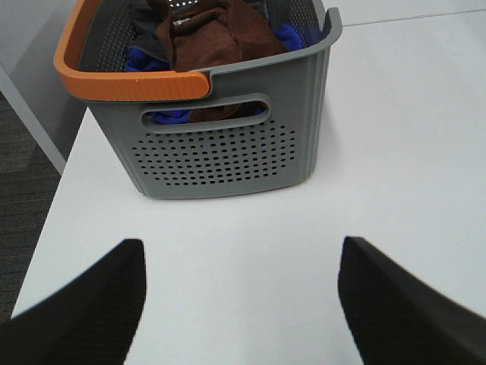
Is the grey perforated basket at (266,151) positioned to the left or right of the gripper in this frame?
Right
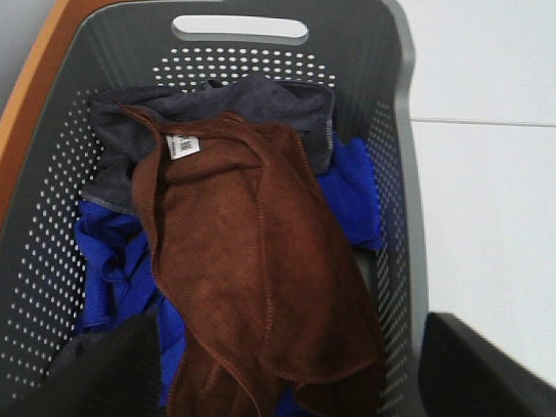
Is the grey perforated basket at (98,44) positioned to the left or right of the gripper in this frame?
Left
